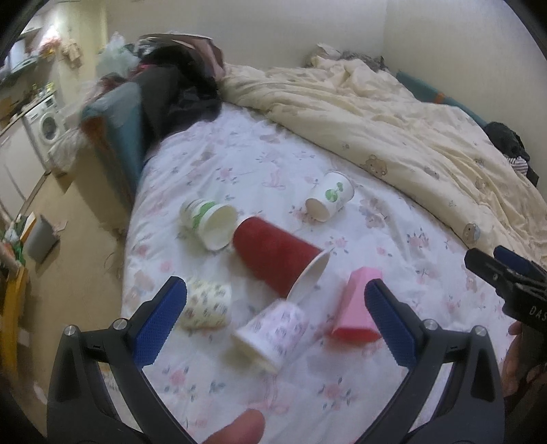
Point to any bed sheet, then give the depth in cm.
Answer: (239, 164), 46.3 cm
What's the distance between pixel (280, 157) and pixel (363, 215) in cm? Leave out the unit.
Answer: 23.7
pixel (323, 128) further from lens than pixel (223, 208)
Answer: Yep
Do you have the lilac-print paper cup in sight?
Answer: Yep
